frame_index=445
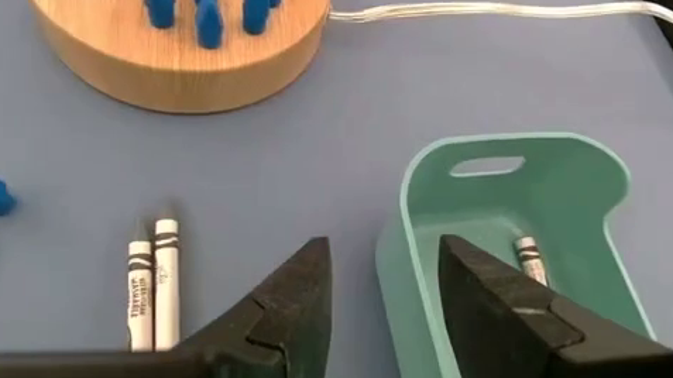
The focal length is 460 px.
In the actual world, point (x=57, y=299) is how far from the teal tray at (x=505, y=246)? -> around 19.2 cm
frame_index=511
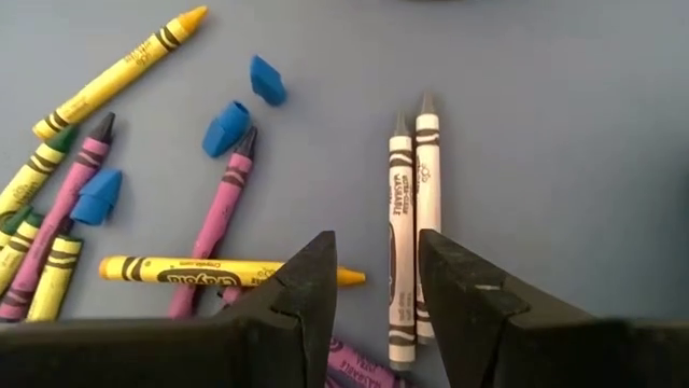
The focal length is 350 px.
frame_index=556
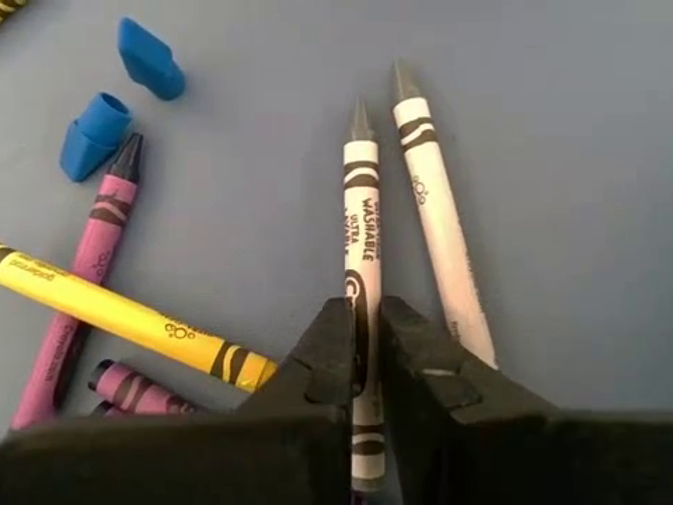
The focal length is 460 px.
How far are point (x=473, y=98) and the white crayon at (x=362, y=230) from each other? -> around 4.6 cm
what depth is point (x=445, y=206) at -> around 10.9 cm
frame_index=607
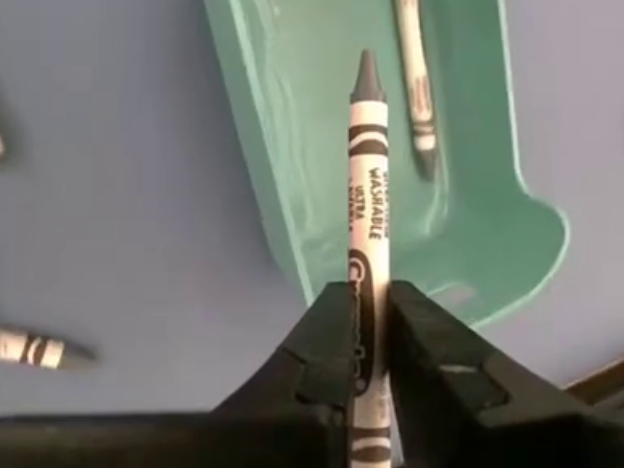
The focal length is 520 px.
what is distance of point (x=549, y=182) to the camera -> around 26.0 cm
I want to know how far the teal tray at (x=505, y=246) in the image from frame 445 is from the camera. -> around 22.3 cm
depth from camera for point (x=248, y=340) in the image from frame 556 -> around 11.5 cm
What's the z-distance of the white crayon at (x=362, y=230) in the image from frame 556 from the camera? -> around 10.9 cm
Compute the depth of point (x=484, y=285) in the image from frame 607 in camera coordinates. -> around 19.8 cm
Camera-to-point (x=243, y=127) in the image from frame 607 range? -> around 16.9 cm
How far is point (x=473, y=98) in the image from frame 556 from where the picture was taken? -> around 11.8 cm
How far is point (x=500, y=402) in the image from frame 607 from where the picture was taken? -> around 6.2 cm
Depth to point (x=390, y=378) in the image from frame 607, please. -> around 10.0 cm
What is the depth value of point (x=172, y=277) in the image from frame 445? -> around 17.7 cm
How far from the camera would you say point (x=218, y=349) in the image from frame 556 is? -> around 10.7 cm
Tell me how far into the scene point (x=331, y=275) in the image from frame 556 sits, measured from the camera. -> around 11.5 cm
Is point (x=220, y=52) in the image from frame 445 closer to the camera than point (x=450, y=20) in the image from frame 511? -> no
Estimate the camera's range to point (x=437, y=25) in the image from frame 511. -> around 14.5 cm
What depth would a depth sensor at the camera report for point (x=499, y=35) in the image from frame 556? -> around 12.0 cm
